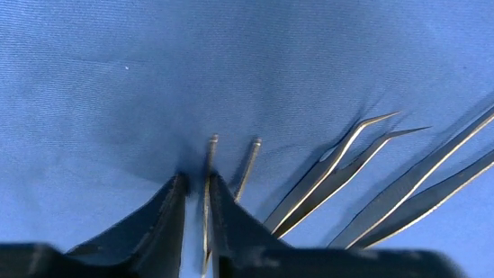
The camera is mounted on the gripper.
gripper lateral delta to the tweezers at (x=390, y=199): right by 8.3 centimeters
